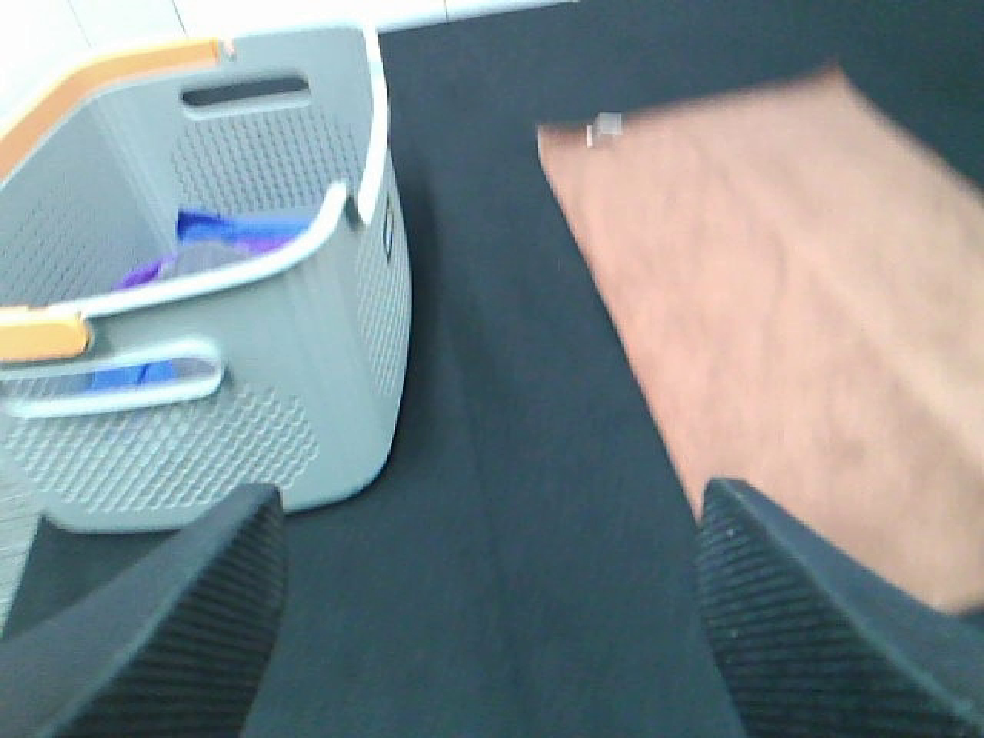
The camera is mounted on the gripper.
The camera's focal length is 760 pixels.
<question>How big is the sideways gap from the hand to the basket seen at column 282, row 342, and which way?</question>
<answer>left: 3.8 inches</answer>
